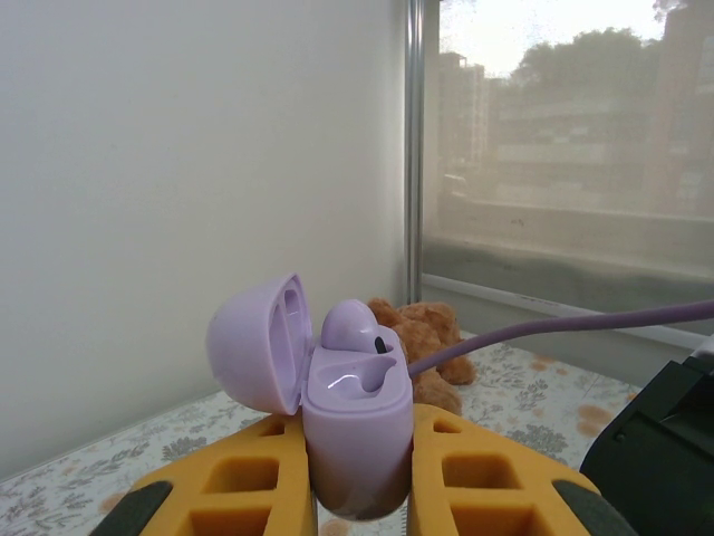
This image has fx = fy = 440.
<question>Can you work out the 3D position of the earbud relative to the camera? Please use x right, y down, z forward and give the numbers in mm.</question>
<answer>[0, 14, 102]</answer>
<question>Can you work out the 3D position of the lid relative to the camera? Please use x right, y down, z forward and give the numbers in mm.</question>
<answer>[-16, 12, 76]</answer>
